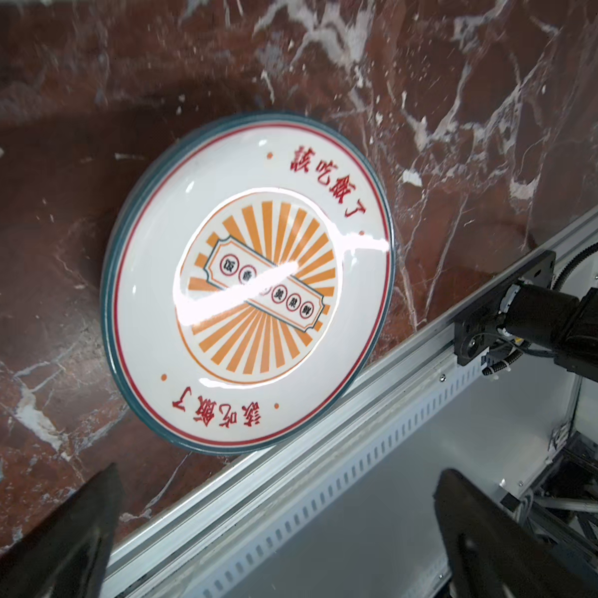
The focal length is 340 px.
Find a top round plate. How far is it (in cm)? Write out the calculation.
Position in the image: (247, 264)
Edge pixels: (237, 116), (258, 448)
Apparent size = √((258 − 237)² + (448 − 116)²) = 333 px
Actual size ≈ 19.3 cm
Depth = focal length × actual size ÷ apparent size = 340 × 19.3 ÷ 333 = 19.7 cm
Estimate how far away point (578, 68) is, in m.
0.37
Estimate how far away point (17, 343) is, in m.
0.17
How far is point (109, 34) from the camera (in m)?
0.16
